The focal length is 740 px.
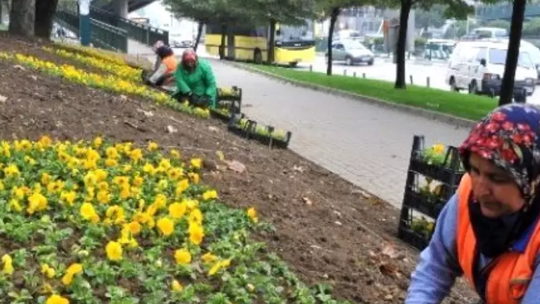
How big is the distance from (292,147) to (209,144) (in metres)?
4.77

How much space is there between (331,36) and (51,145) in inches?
1043

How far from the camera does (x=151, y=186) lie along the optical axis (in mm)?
4367

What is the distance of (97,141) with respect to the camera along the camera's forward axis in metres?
5.11

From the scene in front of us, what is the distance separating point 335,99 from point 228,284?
16044 millimetres

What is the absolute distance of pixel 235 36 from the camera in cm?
4582

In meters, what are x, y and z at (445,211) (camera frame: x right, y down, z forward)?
(0.67, 0.23, 2.88)

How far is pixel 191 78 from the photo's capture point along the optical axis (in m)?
10.2

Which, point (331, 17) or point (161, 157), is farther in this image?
point (331, 17)

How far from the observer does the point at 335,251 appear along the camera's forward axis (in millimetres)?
4264

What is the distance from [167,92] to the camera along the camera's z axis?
36.3 ft

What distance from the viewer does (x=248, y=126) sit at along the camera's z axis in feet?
27.9

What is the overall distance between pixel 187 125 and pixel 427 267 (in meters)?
4.74

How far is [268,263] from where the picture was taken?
370cm

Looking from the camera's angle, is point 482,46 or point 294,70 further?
point 294,70

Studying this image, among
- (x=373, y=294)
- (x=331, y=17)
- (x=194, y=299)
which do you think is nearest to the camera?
(x=194, y=299)

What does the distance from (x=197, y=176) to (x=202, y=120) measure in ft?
12.4

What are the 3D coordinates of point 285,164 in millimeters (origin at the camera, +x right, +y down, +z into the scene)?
(143, 123, 7176)

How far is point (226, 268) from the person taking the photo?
11.5ft

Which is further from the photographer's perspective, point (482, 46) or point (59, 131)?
point (482, 46)

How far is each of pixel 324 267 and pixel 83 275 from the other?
1.37 m

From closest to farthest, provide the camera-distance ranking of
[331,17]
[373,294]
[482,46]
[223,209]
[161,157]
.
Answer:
[373,294]
[223,209]
[161,157]
[482,46]
[331,17]

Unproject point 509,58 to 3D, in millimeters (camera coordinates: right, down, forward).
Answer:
(4715, -1840, 14971)
